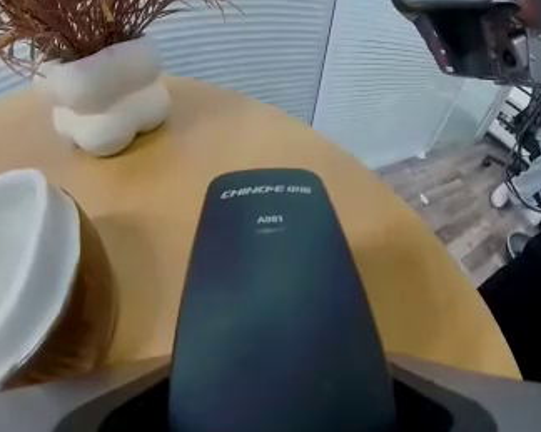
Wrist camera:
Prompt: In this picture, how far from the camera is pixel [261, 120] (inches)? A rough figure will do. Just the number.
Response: 9

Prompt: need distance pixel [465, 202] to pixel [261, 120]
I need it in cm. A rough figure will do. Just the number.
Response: 150

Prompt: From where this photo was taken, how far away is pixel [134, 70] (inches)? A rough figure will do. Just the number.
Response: 6

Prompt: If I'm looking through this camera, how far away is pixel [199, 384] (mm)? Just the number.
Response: 63

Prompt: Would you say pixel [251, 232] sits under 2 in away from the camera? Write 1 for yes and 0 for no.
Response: 0

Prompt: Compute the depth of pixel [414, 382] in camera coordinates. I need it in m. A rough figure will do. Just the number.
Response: 0.06

